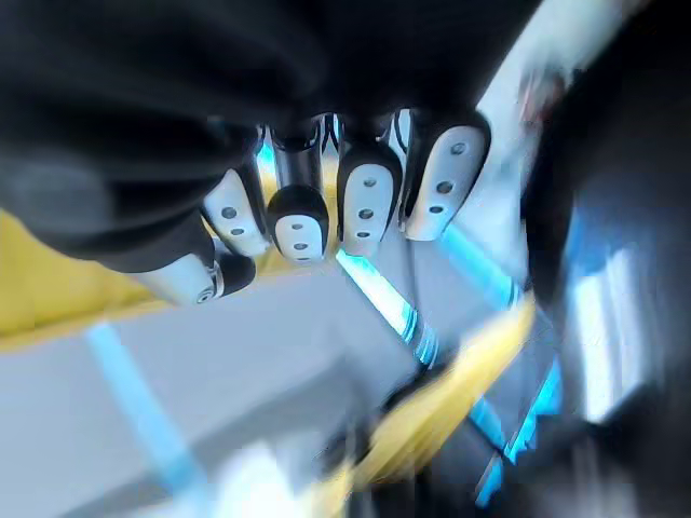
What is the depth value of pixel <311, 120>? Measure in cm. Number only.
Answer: 7.2
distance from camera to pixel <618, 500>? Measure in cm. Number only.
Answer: 21.0
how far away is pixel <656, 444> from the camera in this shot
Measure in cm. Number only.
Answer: 18.8
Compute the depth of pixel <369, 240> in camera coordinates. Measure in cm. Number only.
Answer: 10.8
